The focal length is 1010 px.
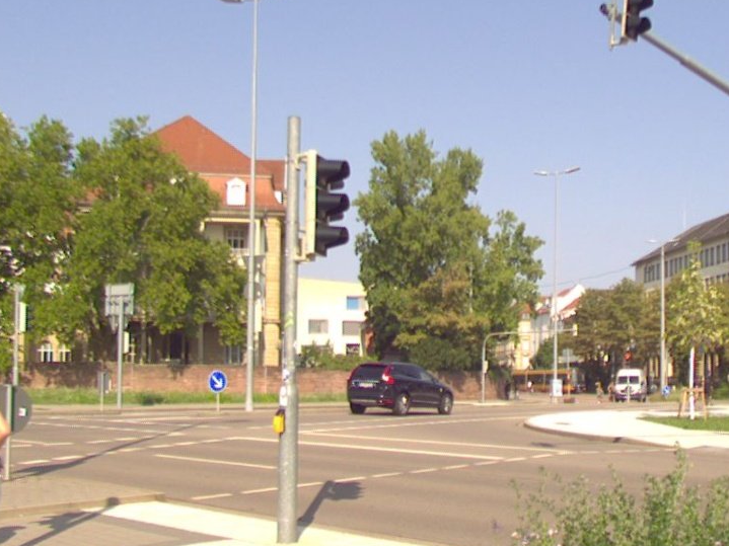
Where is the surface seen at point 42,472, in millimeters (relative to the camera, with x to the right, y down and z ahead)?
(-4629, 2819, 14785)

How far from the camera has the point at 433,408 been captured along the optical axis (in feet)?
107

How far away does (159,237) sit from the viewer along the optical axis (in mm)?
69755

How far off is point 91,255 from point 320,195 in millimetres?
60266

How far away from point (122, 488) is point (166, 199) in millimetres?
58601

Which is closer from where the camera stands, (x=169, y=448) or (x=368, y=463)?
(x=368, y=463)

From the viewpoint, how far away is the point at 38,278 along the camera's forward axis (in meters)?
67.1

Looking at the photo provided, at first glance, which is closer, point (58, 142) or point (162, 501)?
point (162, 501)

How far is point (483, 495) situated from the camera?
1146cm

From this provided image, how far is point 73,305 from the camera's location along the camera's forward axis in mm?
67901

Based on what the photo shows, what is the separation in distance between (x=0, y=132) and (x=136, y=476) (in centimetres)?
6360

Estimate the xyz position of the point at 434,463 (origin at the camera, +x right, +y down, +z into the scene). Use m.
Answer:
(1.07, 2.81, 15.16)

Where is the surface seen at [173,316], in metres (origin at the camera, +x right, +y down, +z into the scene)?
(-12.76, 2.91, 69.27)

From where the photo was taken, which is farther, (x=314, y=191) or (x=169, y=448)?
(x=169, y=448)

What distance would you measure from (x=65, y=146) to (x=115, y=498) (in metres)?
65.4

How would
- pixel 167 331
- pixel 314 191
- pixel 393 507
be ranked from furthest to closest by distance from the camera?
pixel 167 331, pixel 393 507, pixel 314 191

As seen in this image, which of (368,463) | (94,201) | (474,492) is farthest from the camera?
(94,201)

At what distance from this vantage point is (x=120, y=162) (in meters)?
69.2

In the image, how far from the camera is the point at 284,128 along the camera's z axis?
8.43m

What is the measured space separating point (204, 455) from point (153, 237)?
178ft

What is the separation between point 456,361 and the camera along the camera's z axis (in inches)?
3115

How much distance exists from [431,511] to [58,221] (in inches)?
2420

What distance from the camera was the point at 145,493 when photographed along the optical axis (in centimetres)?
1117
